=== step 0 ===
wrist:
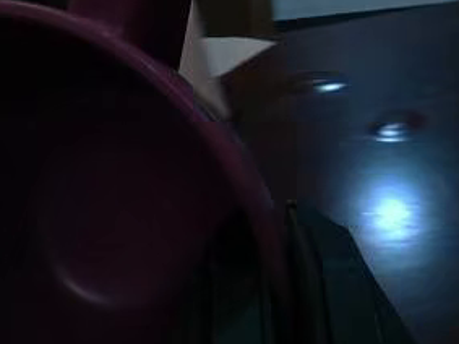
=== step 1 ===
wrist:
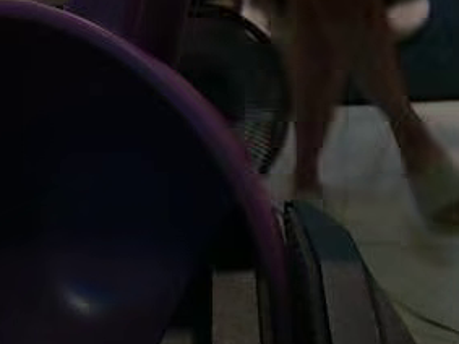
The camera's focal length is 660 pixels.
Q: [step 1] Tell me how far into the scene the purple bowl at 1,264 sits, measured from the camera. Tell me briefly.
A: Roughly 13.4cm.
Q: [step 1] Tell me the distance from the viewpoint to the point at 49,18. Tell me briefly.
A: The depth is 8.0cm.
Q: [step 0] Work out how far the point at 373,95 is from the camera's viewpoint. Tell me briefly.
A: 48.4cm or so.
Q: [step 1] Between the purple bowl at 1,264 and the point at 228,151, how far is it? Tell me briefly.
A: About 7.4cm.
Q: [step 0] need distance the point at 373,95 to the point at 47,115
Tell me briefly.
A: I'd say 38.4cm.
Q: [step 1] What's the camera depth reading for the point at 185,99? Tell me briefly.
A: Looks like 8.1cm.
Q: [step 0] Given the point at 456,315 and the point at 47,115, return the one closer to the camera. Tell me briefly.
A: The point at 47,115 is closer.
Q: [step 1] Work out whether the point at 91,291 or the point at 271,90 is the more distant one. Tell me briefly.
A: Looks like the point at 271,90.
